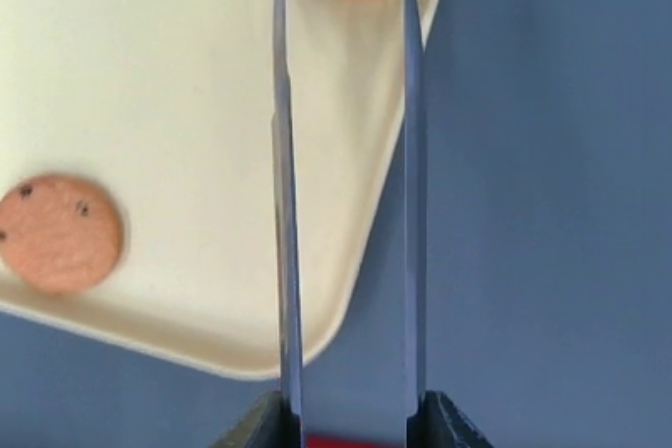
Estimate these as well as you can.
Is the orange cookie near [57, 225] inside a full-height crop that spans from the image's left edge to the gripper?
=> Yes
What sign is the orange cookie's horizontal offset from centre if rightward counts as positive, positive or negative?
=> Negative
